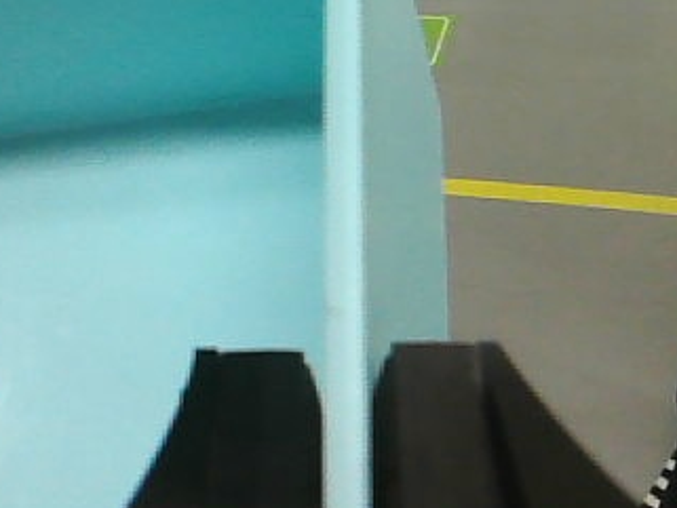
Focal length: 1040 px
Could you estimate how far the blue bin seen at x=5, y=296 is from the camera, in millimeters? 244 millimeters
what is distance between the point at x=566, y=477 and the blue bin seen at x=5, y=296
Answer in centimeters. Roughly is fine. 18 centimeters
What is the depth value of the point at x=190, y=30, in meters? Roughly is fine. 0.22 meters
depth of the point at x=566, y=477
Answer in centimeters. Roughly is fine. 9 centimeters
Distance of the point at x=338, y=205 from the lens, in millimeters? 122 millimeters
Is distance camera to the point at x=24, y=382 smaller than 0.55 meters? Yes
